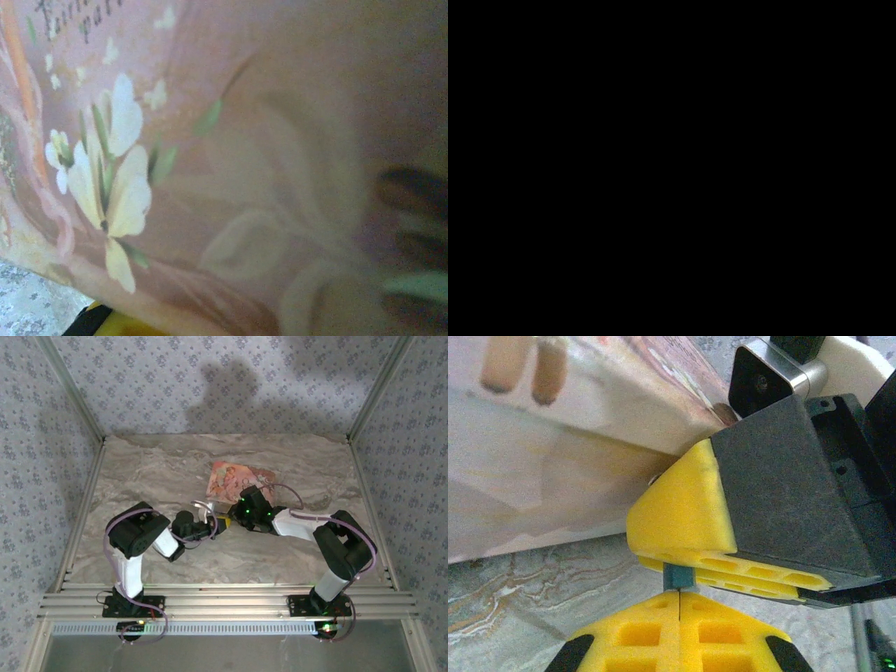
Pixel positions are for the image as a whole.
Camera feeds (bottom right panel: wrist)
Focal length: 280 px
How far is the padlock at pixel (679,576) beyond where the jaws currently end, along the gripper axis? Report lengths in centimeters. 0.5
